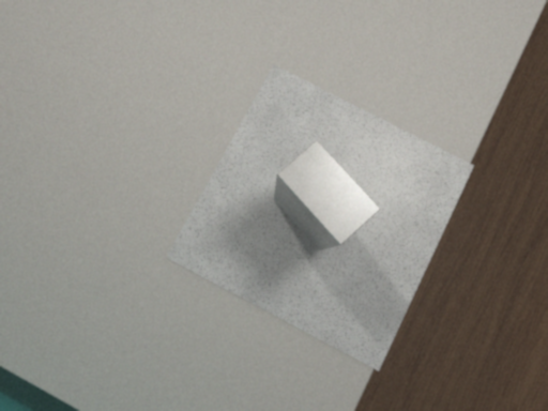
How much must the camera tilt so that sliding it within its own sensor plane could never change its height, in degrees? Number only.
8

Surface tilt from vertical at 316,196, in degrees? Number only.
90

